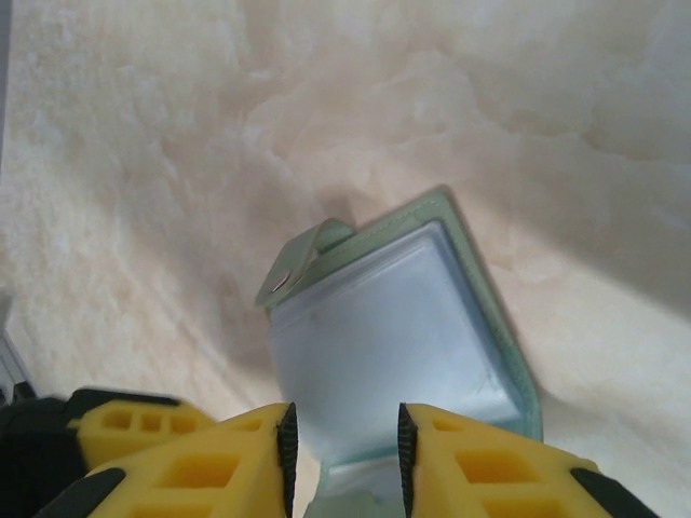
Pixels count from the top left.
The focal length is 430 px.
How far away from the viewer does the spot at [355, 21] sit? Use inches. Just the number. 6.5
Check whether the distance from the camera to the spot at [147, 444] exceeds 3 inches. Yes
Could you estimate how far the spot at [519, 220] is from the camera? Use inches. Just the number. 5.3
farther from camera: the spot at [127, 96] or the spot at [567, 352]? spot at [127, 96]
